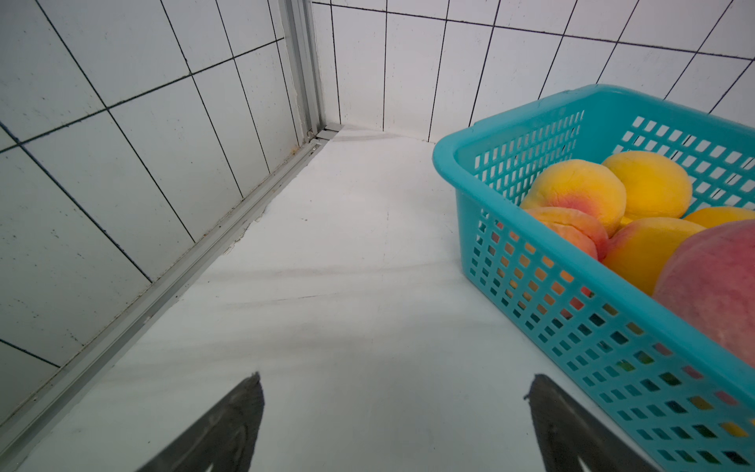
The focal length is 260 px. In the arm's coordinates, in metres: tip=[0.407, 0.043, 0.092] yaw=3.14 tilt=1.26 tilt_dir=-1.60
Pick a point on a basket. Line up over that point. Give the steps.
Basket: at (669, 384)
Going straight down, the gripper lands at: (380, 438)
Offset right in the image ~ 0.128 m
Offset up in the image ~ 0.009 m
Image right, in the arm's axes = (cos(yaw), sin(yaw)) = (cos(3.14), sin(3.14)) = (-1.000, 0.002)
Image up, in the arm's axes = (-sin(yaw), cos(yaw)) = (-0.002, -1.000)
Move = offset right * image right + offset up * image up = 0.128 * (-1.000, 0.002) + 0.009 * (-0.002, -1.000) = (-0.128, -0.009) m
Goal = tip + move = (0.407, 0.043) + (-0.128, -0.009) = (0.279, 0.034) m
Length of the move = sqrt((-0.128)**2 + (-0.009)**2) = 0.128 m
Lined up before moving (within 0.02 m)? 0.128 >= 0.02, so no
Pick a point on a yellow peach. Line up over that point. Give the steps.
Yellow peach: at (656, 182)
Going straight down, the gripper lands at: (380, 438)
Offset right in the image ~ 0.214 m
Offset up in the image ~ 0.147 m
Image right, in the arm's axes = (cos(yaw), sin(yaw)) = (cos(3.14), sin(3.14)) = (-1.000, 0.002)
Image up, in the arm's axes = (-sin(yaw), cos(yaw)) = (-0.002, -1.000)
Move = offset right * image right + offset up * image up = 0.214 * (-1.000, 0.002) + 0.147 * (-0.002, -1.000) = (-0.214, -0.147) m
Goal = tip + move = (0.407, 0.043) + (-0.214, -0.147) = (0.193, -0.104) m
Length of the move = sqrt((-0.214)**2 + (-0.147)**2) = 0.260 m
Lined up before moving (within 0.02 m)? 0.260 >= 0.02, so no
